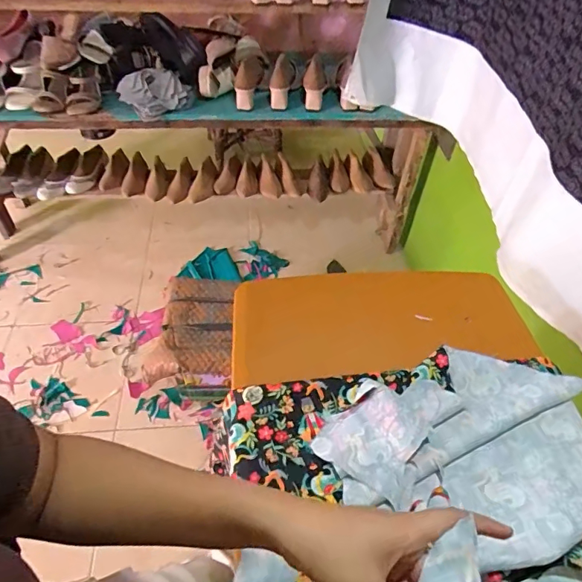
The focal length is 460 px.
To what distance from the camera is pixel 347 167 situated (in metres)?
1.712

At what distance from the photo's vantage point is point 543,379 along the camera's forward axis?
2.199 feet

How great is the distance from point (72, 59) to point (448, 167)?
115.1cm

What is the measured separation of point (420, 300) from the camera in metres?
0.764

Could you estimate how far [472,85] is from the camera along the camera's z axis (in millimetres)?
1253

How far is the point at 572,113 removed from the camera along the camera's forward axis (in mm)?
781

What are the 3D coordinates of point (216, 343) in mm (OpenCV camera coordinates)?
(-197, 138, 1209)

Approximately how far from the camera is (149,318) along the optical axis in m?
1.577

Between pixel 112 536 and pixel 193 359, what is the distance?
853 millimetres

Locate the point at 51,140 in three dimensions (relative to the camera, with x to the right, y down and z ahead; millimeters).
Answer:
(-837, -528, 1619)

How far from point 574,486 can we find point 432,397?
0.193m

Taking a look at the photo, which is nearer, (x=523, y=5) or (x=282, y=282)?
(x=282, y=282)

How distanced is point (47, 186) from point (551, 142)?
1541 millimetres

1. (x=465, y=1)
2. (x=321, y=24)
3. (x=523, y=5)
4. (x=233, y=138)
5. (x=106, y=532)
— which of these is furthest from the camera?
(x=233, y=138)

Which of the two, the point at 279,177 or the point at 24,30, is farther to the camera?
the point at 279,177

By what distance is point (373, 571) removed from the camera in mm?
270

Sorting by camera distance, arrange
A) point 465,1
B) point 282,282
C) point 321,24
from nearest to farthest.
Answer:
point 282,282 → point 465,1 → point 321,24

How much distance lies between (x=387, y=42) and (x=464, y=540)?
1281mm

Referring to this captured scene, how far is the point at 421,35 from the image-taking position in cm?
123.2

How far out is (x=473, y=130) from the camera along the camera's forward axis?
1.226m

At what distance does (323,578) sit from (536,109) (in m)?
0.941

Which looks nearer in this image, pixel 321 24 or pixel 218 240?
pixel 321 24

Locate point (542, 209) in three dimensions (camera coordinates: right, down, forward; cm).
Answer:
(46.7, -15.1, 84.6)
